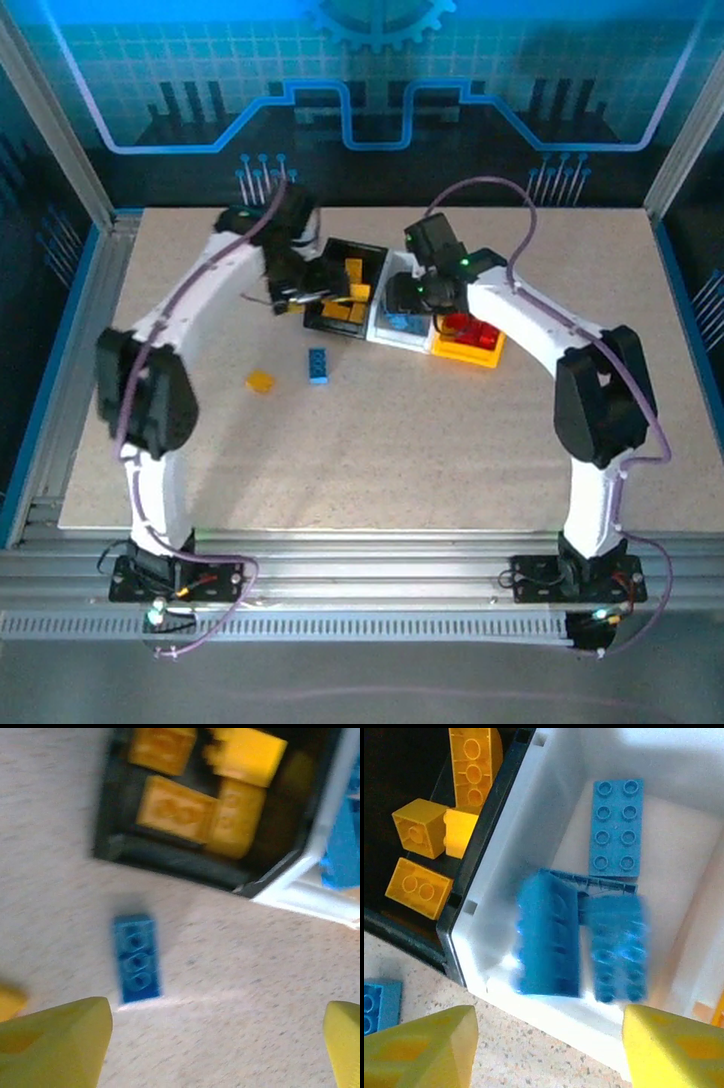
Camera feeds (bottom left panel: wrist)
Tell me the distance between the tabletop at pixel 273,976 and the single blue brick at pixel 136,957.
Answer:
Approx. 139 mm.
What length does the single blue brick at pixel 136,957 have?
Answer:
Approx. 67 mm.
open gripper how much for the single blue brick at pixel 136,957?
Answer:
Approx. 31 mm.
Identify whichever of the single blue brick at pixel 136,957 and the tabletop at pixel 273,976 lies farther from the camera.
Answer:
The tabletop.
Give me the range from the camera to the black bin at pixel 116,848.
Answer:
Approx. 176 mm.
